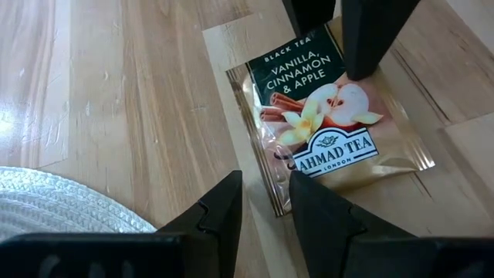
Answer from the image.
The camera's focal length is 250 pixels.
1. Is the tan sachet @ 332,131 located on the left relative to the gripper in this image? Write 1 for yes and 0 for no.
0
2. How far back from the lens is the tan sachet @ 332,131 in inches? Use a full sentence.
The estimated depth of the tan sachet @ 332,131 from the camera is 4.1 in.
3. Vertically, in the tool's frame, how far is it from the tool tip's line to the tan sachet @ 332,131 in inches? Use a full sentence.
The end-effector-frame vertical offset from the gripper line to the tan sachet @ 332,131 comes out to 0.9 in up.
